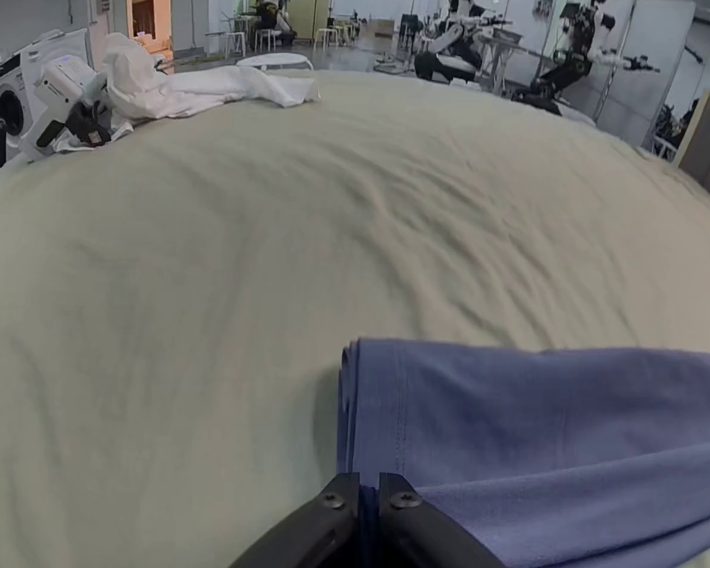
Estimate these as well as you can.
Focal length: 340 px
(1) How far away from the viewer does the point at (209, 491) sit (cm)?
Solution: 11.6 cm
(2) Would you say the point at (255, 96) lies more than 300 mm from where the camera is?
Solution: yep
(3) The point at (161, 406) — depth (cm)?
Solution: 14.1 cm
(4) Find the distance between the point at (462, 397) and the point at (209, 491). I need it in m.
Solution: 0.117 m
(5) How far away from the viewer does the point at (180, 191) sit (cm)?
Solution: 28.5 cm
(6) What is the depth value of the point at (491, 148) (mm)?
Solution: 439 mm
